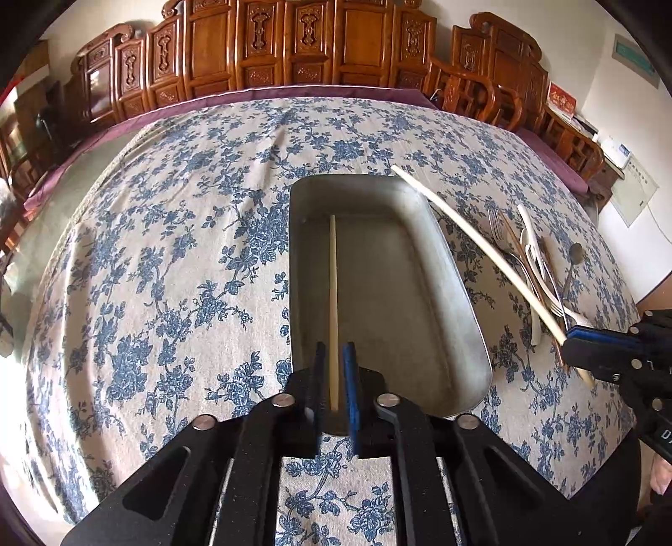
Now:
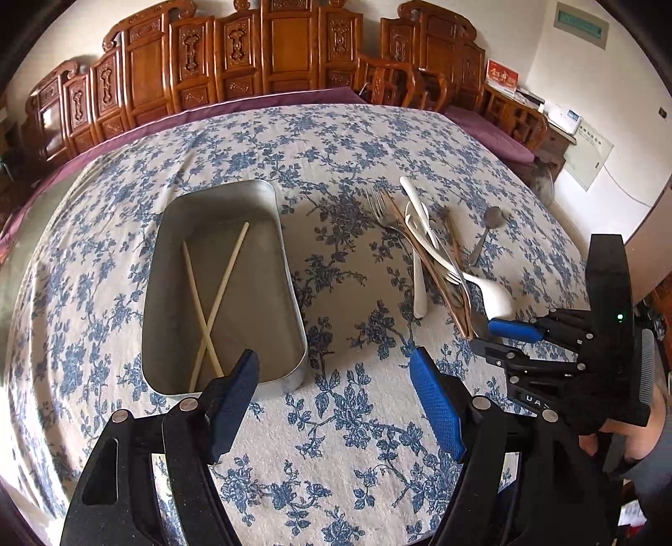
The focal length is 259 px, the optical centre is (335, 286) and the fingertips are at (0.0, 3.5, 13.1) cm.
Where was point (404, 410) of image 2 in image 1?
[521, 429]
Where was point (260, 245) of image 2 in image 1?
[390, 249]
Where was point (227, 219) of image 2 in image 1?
[347, 213]
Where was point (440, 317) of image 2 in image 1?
[546, 345]
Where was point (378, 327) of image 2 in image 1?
[506, 352]
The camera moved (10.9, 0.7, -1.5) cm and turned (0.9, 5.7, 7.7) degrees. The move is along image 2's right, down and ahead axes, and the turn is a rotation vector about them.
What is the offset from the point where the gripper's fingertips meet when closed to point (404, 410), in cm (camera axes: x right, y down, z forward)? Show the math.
Same point in image 1: (521, 429)
Lens distortion: too large to triangulate
Estimated depth ≈ 19.0 cm
Right of the camera ≈ 5.7 cm
Down from the camera ≈ 10.2 cm
Offset = (right, down, depth) - fingertips = (5.7, 10.2, 19.0) - (0.0, 3.5, 13.1) = (5.7, 6.7, 5.9) cm
Is that point where the fingertips would close? no
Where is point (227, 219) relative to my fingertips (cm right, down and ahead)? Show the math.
Same point in image 1: (347, 213)
Lens distortion: too large to triangulate
Estimated depth ≈ 27.7 cm
Right of the camera ≈ -12.6 cm
Down from the camera ≈ -7.8 cm
Offset = (right, down, depth) - fingertips = (-12.6, -7.8, 27.7) - (0.0, 3.5, 13.1) = (-12.6, -11.3, 14.6) cm
Is that point where the fingertips would close? no
